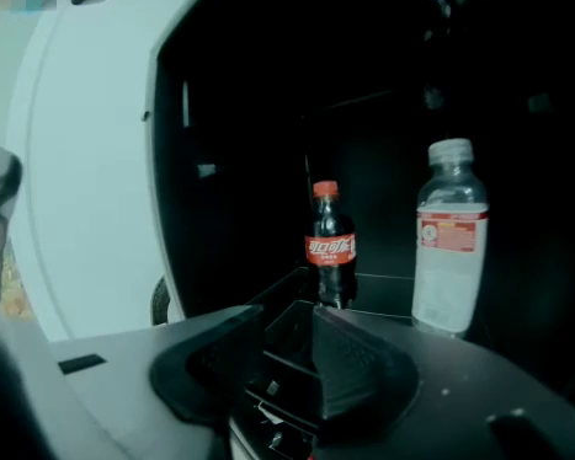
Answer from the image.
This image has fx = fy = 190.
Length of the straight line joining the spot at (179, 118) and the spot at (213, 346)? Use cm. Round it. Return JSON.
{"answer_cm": 23}
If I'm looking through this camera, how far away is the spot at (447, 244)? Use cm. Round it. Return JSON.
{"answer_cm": 12}
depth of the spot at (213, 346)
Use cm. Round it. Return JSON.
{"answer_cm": 6}
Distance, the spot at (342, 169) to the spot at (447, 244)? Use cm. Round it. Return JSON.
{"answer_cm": 27}
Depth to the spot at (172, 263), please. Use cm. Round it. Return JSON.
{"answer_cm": 18}
